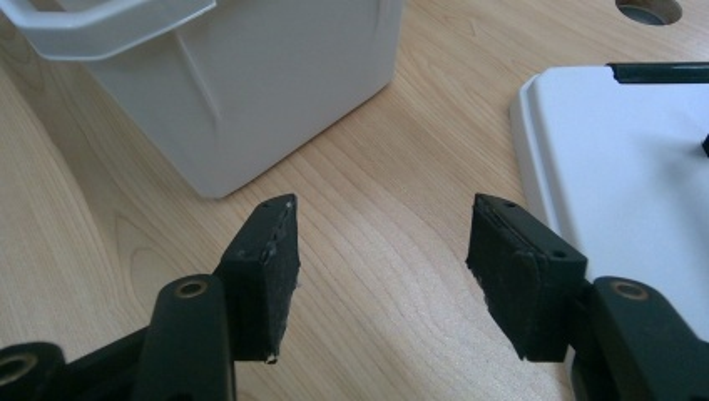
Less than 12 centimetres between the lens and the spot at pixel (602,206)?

No.

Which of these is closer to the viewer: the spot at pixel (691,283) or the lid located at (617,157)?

The spot at pixel (691,283).

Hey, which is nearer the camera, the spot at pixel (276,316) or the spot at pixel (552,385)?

The spot at pixel (276,316).

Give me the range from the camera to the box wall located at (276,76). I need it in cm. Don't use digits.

Seventeen centimetres.

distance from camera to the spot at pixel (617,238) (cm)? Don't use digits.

Seventeen centimetres.

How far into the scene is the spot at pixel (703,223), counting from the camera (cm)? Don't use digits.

Seventeen centimetres.

